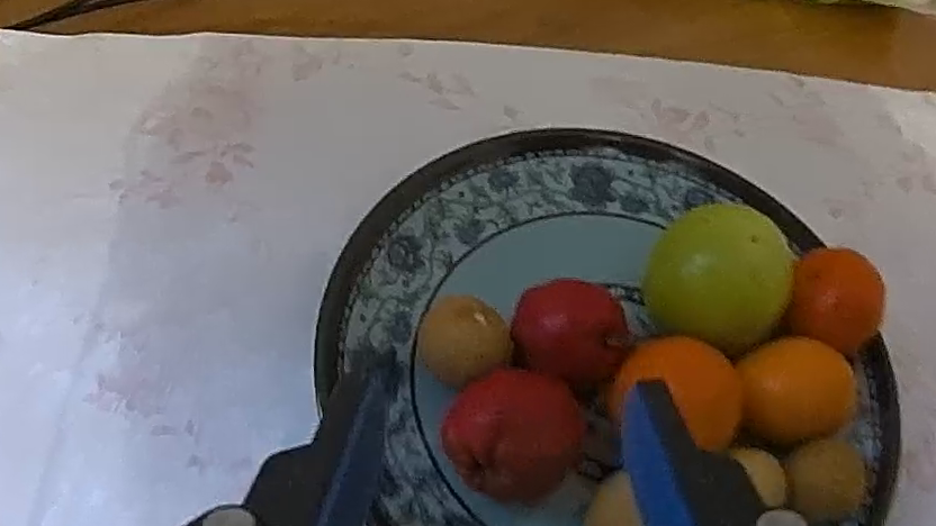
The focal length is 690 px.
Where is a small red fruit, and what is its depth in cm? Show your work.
Pixel: (511, 435)
Edges: (458, 473), (573, 396)
Apparent span = √((573 - 458)² + (473 - 396)²) = 138 px
Actual span ≈ 3.2 cm
Depth = focal length × actual span / apparent span = 690 × 3.2 / 138 = 16.0 cm
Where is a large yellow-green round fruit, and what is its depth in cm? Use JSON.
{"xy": [717, 273], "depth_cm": 18.0}
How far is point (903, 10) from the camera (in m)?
0.43
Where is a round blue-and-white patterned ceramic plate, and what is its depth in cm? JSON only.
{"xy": [511, 212], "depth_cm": 22.6}
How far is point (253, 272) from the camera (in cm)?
20.4
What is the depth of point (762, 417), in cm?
17.2
